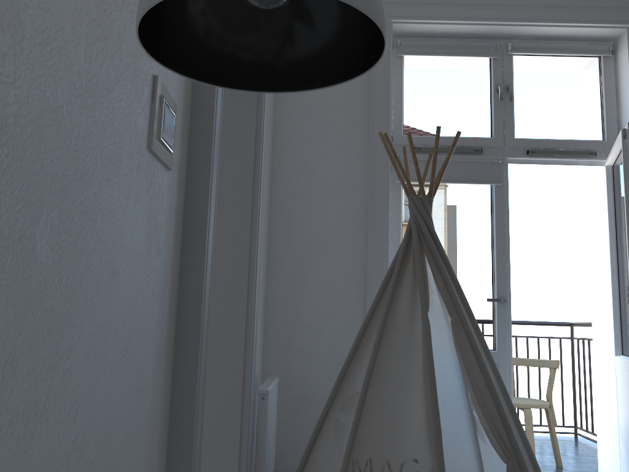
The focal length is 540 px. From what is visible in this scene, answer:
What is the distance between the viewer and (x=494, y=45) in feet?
9.95

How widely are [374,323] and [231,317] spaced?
550 mm

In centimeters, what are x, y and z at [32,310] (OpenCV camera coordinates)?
(-28, 7, 55)

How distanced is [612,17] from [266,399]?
2.66 m

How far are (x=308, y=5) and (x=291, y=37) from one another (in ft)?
0.11

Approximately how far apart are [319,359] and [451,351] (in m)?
0.74

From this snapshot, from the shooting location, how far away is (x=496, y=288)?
9.37 ft

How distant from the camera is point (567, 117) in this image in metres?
3.01

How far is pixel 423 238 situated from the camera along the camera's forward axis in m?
2.08

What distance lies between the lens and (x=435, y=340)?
2179 mm

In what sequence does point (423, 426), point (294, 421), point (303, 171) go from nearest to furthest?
point (423, 426) < point (294, 421) < point (303, 171)

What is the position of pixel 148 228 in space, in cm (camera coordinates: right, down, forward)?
(-27, -2, 90)

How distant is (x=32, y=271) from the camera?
0.54 m

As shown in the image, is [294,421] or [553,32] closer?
[294,421]

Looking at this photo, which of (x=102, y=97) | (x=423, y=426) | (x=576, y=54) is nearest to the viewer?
(x=102, y=97)

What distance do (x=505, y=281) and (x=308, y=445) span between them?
4.72ft

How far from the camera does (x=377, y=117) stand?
9.33ft

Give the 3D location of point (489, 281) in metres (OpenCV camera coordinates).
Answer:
(0.93, 0.21, 2.88)

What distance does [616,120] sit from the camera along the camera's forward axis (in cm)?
299

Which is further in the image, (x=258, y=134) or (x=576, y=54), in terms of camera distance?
(x=576, y=54)

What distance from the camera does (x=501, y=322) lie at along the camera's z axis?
283cm

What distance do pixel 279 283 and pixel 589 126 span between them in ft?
6.25

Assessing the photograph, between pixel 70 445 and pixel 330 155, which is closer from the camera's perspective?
pixel 70 445
